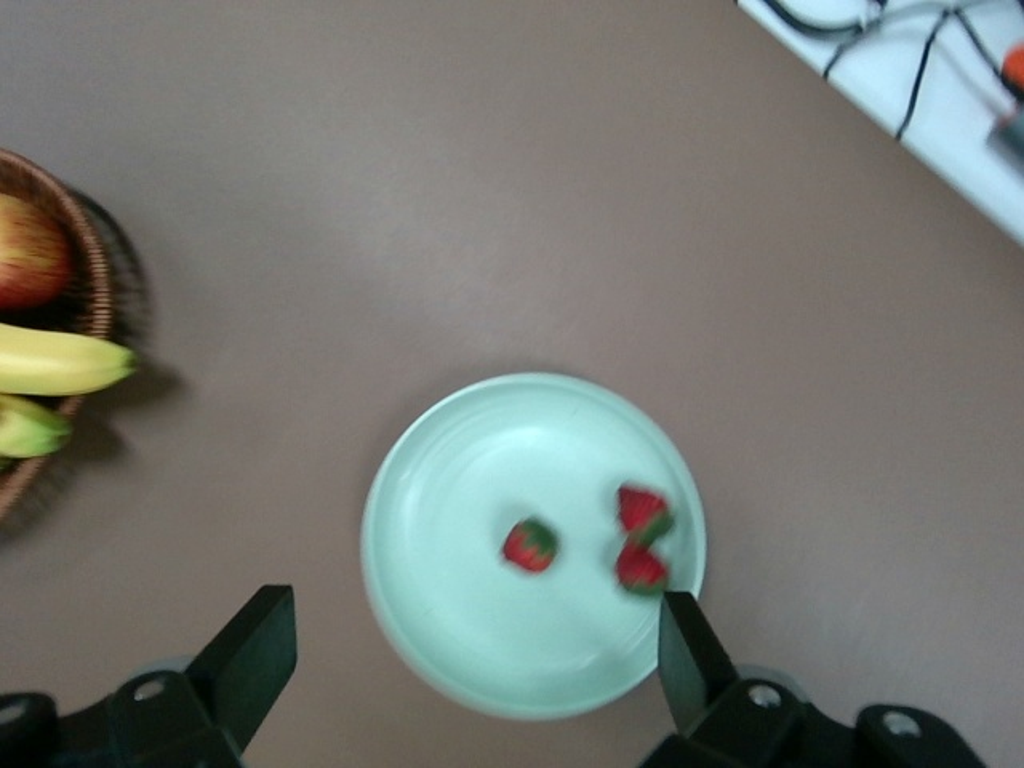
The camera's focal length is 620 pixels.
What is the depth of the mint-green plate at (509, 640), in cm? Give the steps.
Physical span ~ 20.3 cm
Edges: (445, 694), (616, 395)
Span in the image = sqrt((616 - 445)**2 + (694 - 395)**2) = 344 px
Distance = focal length * physical span / span in the image = 620 * 20.3 / 344 = 36.6 cm
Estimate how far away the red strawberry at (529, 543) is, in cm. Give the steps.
Physical span ~ 2.9 cm
Edges: (508, 533), (554, 556)
Span in the image = sqrt((554 - 508)**2 + (556 - 533)**2) = 51 px
Distance = focal length * physical span / span in the image = 620 * 2.9 / 51 = 35.3 cm
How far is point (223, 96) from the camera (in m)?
0.409
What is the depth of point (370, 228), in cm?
39.9
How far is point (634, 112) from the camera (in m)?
0.384
